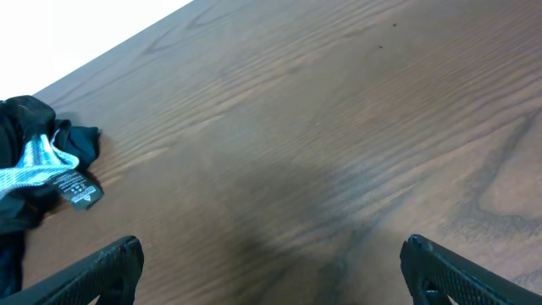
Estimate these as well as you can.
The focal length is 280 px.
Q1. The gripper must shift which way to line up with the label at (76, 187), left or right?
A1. Left

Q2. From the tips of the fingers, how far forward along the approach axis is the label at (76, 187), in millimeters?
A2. 173mm

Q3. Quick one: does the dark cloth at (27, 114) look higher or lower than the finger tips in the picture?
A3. Higher

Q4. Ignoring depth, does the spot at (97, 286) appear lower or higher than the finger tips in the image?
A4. Lower

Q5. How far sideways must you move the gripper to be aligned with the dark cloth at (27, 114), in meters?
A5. Left by 0.292m

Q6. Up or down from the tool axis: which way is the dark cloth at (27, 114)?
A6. Down

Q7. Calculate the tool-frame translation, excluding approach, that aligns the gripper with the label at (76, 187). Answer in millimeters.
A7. Left by 209mm, down by 89mm

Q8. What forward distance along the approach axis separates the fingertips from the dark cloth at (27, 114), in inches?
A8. 9.4in

